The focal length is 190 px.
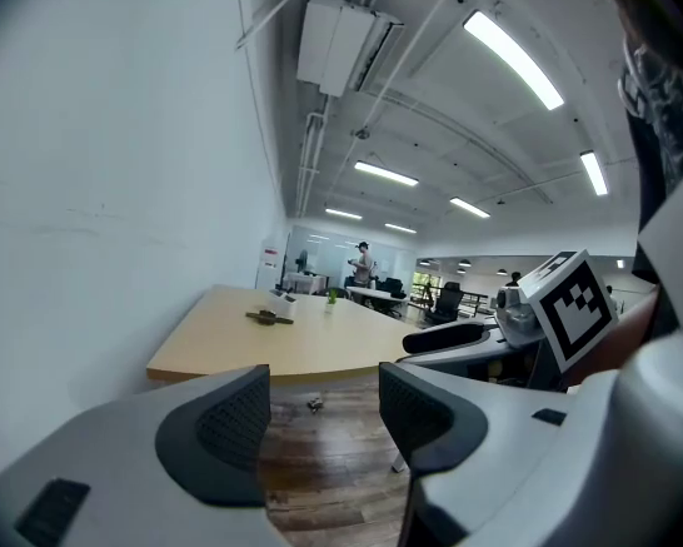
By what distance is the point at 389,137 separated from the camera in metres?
3.173

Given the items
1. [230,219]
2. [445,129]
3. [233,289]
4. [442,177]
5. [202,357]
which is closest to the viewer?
[202,357]

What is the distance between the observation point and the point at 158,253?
54.1 cm

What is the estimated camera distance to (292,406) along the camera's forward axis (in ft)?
3.797

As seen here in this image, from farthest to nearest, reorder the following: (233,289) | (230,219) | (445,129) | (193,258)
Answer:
1. (445,129)
2. (230,219)
3. (233,289)
4. (193,258)

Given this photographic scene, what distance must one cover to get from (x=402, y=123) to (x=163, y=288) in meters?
3.886

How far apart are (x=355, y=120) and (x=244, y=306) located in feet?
11.901

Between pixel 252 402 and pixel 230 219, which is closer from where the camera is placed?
pixel 252 402

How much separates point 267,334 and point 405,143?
4183 mm

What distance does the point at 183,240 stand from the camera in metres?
0.709

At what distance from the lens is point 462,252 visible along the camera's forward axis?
4.956m

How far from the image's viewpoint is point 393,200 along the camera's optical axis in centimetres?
570.3

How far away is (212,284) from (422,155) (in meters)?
4.413

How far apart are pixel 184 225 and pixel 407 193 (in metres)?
5.608

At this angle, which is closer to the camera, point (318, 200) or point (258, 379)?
point (258, 379)

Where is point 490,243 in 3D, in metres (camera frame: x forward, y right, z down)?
(4.526, 4.164, -0.819)

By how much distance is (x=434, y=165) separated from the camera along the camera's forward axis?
3.754 m

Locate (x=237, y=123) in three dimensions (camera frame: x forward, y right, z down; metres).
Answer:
(0.950, -0.681, -1.009)

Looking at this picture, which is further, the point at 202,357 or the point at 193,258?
the point at 193,258

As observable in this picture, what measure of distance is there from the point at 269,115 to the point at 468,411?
96.45 inches

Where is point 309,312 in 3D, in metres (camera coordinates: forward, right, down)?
(0.910, -0.156, 0.192)

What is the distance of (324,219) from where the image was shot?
214.51 inches

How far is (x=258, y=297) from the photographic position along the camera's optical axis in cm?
99.8
